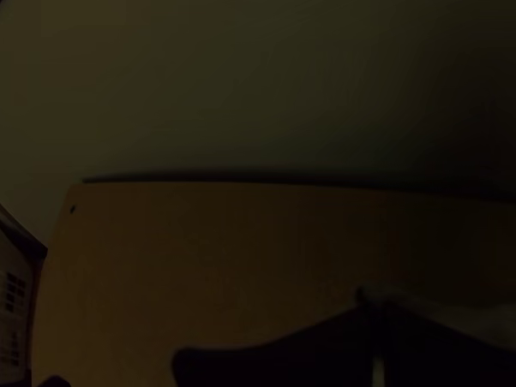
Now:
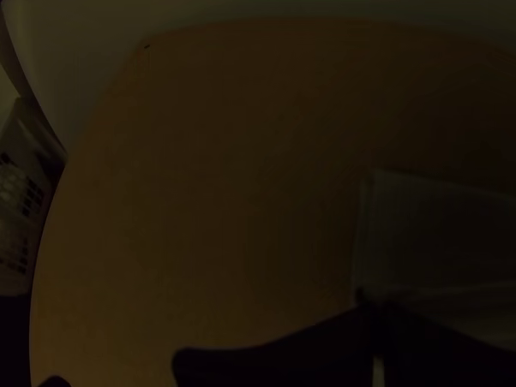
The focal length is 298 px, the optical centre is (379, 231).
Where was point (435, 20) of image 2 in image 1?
[455, 166]
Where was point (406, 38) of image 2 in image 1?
[411, 228]
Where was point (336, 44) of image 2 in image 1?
[302, 262]
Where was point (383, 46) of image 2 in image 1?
[375, 261]
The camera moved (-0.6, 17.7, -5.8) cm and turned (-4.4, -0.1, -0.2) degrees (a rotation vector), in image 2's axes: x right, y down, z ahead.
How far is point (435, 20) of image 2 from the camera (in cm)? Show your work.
Same point in image 1: (455, 166)
Lens distortion: too large to triangulate
Estimated depth ~ 27.2 cm
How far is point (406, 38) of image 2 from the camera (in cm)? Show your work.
Same point in image 1: (411, 228)
Lens distortion: too large to triangulate
Estimated depth ~ 25.0 cm
